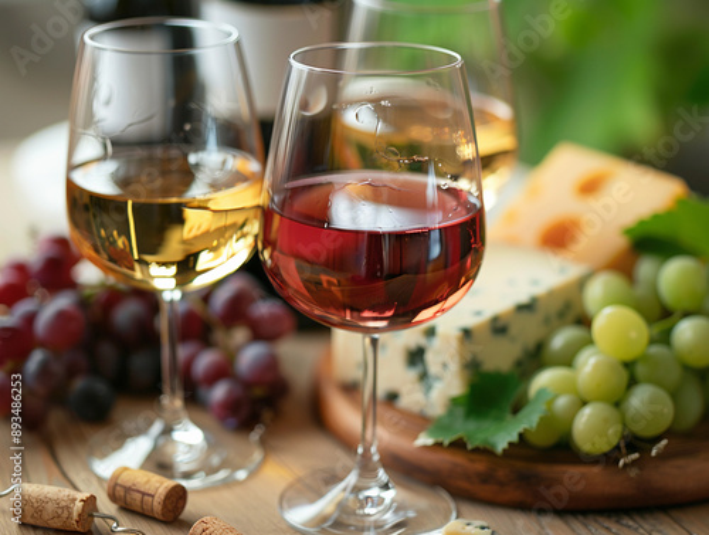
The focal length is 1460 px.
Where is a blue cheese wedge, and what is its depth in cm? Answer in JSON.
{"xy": [471, 331], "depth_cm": 67.0}
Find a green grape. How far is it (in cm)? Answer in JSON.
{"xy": [688, 402], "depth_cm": 65.5}
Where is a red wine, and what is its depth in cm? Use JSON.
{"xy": [370, 249], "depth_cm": 55.7}
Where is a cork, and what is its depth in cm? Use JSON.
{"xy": [146, 493], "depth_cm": 60.9}
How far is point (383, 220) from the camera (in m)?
0.560
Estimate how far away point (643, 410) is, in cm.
63.2
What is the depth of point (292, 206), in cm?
57.3
